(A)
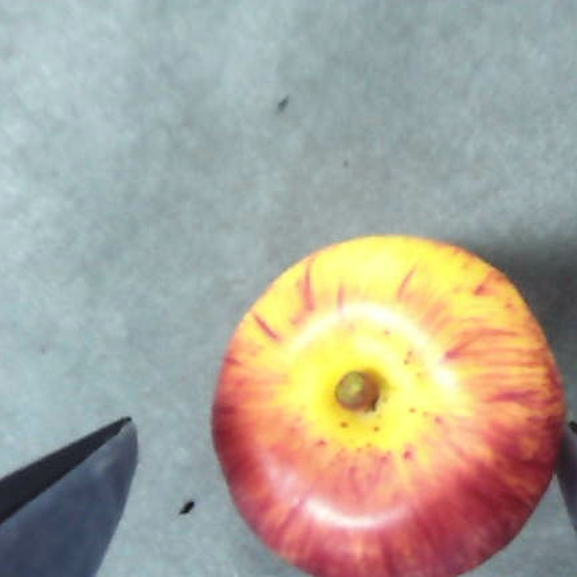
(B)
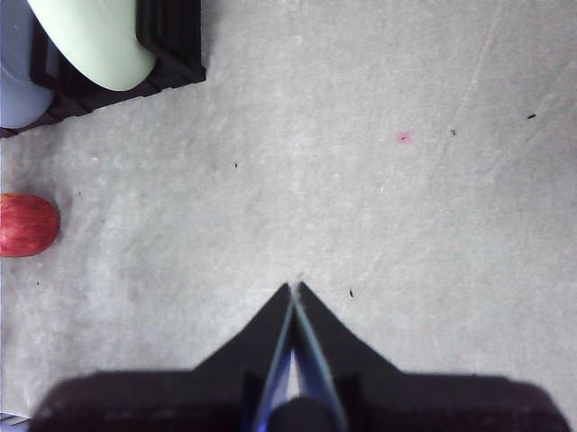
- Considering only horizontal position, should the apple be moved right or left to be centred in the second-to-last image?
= left
